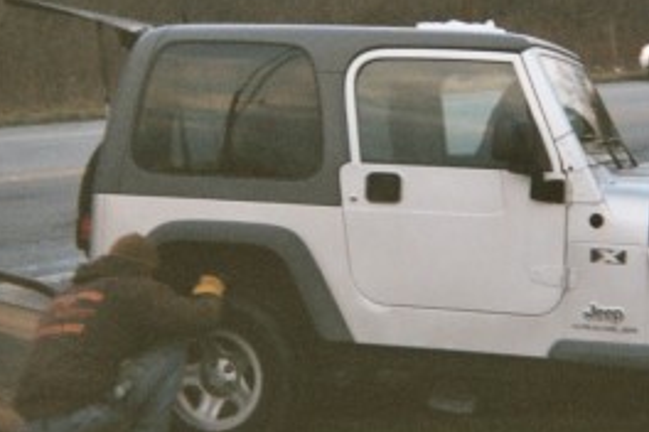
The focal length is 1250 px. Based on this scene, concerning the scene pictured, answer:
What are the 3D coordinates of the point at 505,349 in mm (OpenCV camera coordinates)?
(766, 565, 5336)

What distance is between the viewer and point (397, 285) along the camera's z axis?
5469 mm

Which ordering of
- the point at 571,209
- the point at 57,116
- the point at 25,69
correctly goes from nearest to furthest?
the point at 571,209
the point at 57,116
the point at 25,69

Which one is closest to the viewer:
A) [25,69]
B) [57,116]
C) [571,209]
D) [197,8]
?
[571,209]

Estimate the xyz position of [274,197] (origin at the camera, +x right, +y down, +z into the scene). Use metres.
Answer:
(-0.22, -0.08, 5.61)

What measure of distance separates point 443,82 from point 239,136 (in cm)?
97

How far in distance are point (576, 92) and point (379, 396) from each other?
1928mm

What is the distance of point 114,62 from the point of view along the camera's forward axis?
2883 centimetres

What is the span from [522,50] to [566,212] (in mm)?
747

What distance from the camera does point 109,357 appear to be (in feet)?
17.3

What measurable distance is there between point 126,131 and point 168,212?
0.43 m

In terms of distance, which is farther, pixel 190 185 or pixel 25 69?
pixel 25 69

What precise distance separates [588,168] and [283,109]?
54.6 inches

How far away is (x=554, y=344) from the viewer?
5.25 m

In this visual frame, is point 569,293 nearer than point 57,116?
Yes

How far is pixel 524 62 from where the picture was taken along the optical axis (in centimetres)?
533

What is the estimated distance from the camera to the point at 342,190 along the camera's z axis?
5502 millimetres

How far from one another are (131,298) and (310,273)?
0.80 meters

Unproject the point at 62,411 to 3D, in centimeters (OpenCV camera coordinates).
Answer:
(-103, 77, 518)

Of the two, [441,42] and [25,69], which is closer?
[441,42]

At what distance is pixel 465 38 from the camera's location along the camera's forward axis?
5.47 m

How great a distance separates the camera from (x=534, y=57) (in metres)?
5.38

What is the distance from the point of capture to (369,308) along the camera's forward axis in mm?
5519
